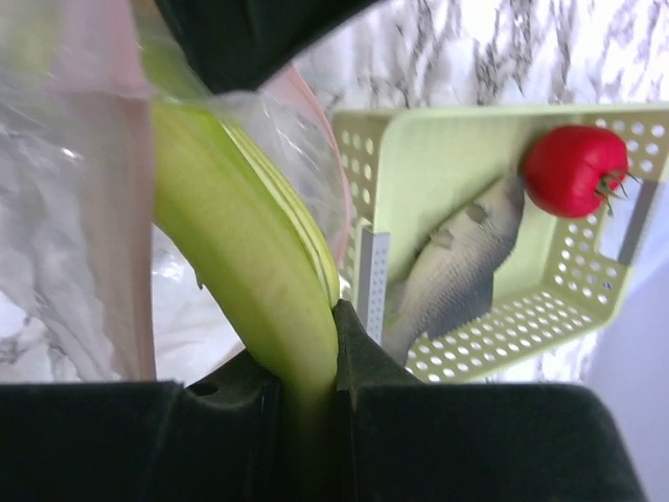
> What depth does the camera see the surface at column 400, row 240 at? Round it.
roughly 34cm
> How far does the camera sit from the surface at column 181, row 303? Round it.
roughly 28cm
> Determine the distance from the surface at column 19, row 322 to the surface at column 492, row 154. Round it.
roughly 36cm
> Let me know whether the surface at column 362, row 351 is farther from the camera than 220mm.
no
